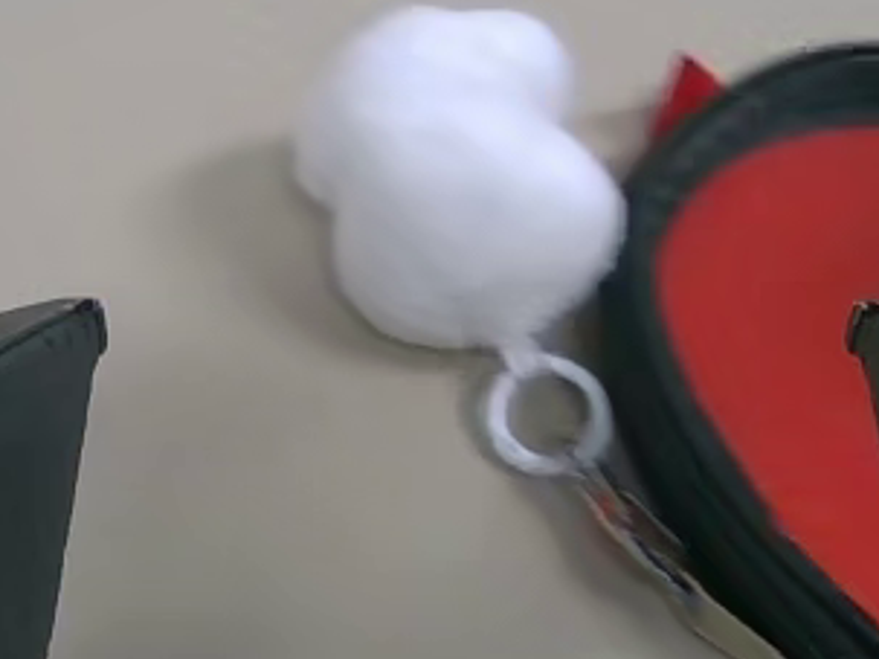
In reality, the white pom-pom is 4 centimetres wide.
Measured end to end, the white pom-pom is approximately 6 centimetres.
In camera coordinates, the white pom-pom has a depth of 19 centimetres.
